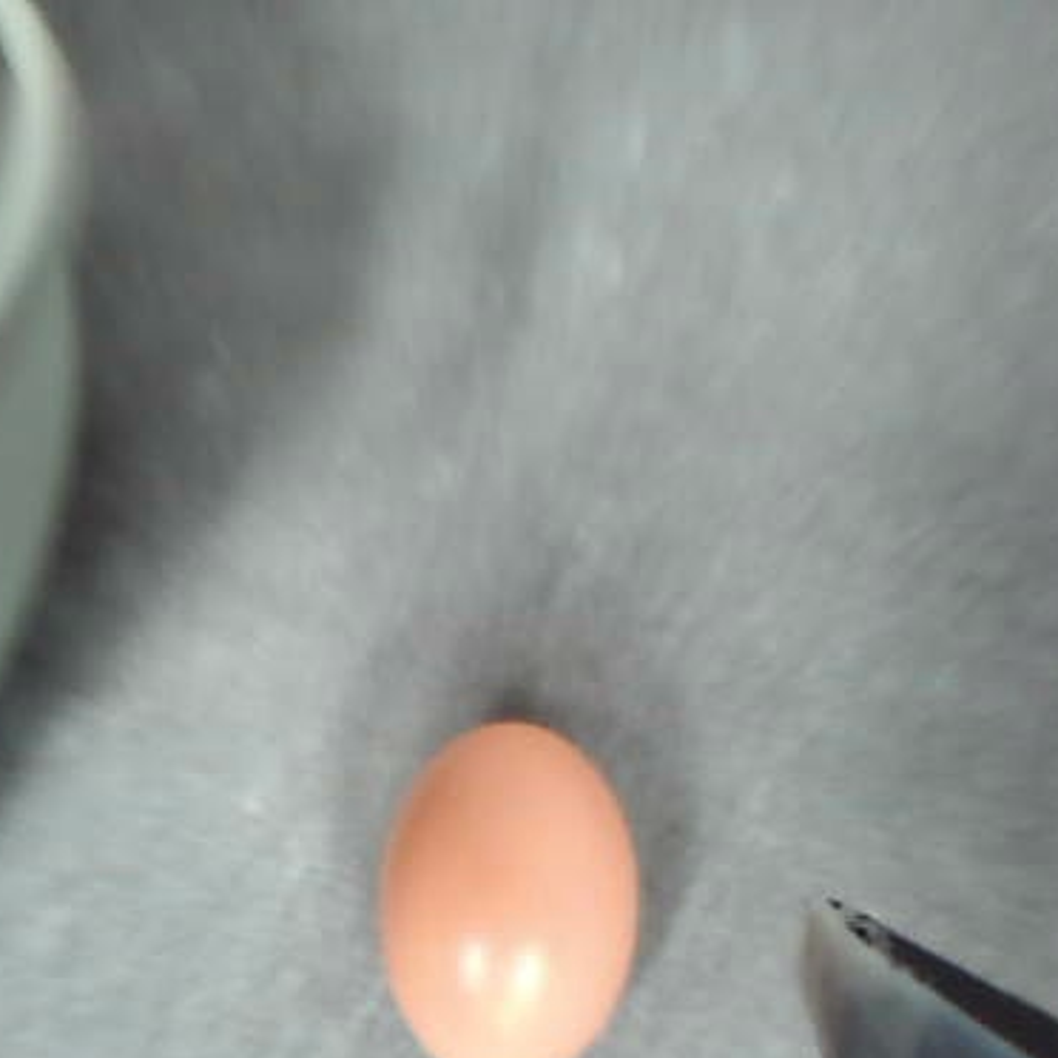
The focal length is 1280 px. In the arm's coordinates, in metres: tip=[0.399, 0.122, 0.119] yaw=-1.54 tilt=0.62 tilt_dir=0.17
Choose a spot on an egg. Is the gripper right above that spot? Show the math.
Egg: pixel (510, 874)
Going straight down, the gripper lands at: (425, 948)
Gap right in the picture ≈ 0.014 m
Gap up in the picture ≈ 0.011 m
Picture right, in the arm's axes = (cos(yaw), sin(yaw)) = (cos(-1.54), sin(-1.54)) = (0.031, -1.000)
Picture up, in the arm's axes = (-sin(yaw), cos(yaw)) = (1.000, 0.031)
Move = gap right * picture right + gap up * picture up = 0.014 * (0.031, -1.000) + 0.011 * (1.000, 0.031) = (0.011, -0.014) m
Target = tip + move = (0.399, 0.122) + (0.011, -0.014) = (0.410, 0.108) m
Distance to move = sqrt(0.011^2 + (-0.014)^2) = 0.018 m
Lined up (within 0.02 m)? 0.018 < 0.02, so yes
